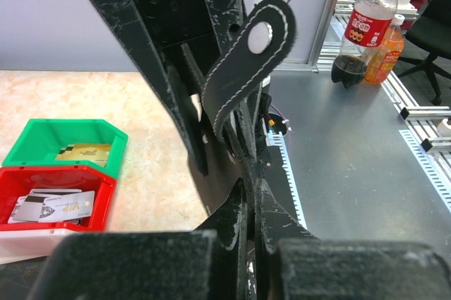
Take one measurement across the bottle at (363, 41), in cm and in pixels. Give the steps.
Actual size ≈ 9.7 cm
Endpoints: (344, 34), (377, 46)
Apparent size = sqrt((377 - 344)^2 + (46 - 34)^2) = 35 px
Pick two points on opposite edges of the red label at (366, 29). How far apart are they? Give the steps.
Actual size ≈ 9.8 cm
Endpoints: (347, 24), (384, 35)
Apparent size = sqrt((384 - 347)^2 + (35 - 24)^2) = 39 px
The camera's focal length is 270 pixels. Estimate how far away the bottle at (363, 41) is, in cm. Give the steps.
Depth = focal length * actual size / apparent size = 270 * 9.7 / 35 = 74.8 cm
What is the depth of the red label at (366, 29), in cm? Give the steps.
Depth = focal length * actual size / apparent size = 270 * 9.8 / 39 = 67.8 cm
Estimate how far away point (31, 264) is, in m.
0.425
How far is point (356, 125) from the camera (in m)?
0.752
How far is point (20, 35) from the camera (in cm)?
75.2
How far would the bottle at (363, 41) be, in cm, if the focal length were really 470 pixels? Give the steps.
Depth = focal length * actual size / apparent size = 470 * 9.7 / 35 = 130.3 cm
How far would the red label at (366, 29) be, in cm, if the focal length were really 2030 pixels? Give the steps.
Depth = focal length * actual size / apparent size = 2030 * 9.8 / 39 = 510.1 cm
